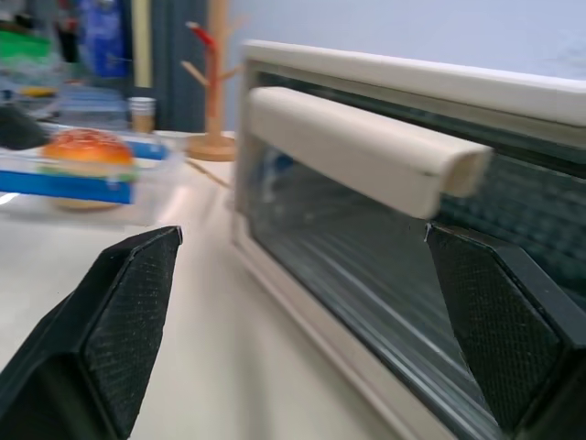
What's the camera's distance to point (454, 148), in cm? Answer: 12.5 centimeters
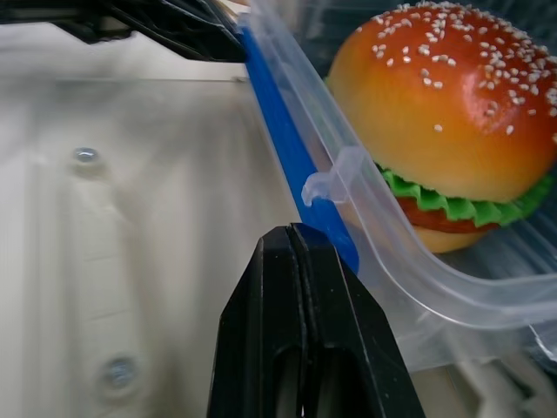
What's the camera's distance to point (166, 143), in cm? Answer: 22.7 centimeters
